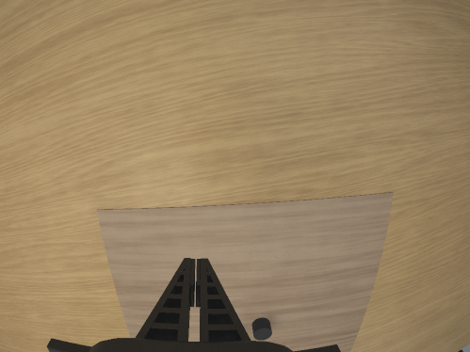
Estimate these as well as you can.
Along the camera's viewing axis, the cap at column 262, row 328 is 248 millimeters out.
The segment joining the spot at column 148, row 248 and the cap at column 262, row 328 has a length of 143 millimeters.
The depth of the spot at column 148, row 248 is 234 millimeters.
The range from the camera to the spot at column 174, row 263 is 240 millimeters.
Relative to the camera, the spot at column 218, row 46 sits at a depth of 197 millimeters.
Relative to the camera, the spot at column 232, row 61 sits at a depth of 201 millimeters.
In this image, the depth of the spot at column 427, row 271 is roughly 272 millimeters.
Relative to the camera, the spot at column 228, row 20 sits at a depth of 192 millimeters.
